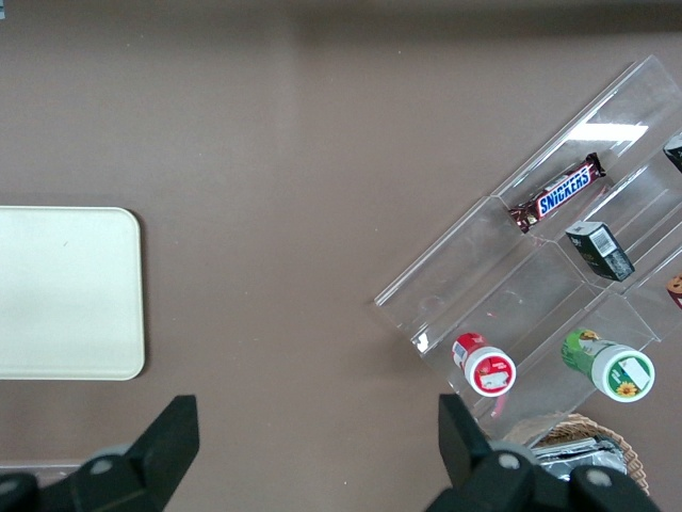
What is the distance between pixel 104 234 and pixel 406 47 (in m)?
0.50

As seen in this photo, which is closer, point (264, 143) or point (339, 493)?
point (264, 143)

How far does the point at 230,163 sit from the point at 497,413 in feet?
1.61

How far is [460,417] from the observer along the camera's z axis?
121mm

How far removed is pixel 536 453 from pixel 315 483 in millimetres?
323

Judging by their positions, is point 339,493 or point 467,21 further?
point 339,493

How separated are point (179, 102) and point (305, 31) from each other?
0.20 meters

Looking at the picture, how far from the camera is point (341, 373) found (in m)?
0.63

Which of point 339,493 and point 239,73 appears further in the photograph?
point 339,493

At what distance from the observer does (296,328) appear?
624 millimetres

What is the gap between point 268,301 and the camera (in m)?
0.62

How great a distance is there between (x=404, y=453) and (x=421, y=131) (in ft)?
1.57

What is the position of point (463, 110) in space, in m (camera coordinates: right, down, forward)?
(0.163, -0.201, 0.598)

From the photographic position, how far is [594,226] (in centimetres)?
48.0

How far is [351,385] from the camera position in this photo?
0.63 m

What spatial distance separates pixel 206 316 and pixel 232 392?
0.12 m

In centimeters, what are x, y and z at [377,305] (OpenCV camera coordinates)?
(4.4, 7.7, 61.6)

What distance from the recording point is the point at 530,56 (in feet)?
1.94

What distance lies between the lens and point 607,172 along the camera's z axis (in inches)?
22.70

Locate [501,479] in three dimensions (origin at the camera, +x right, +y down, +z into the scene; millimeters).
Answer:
(34, 51, 95)

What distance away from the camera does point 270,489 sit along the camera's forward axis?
65.0 centimetres
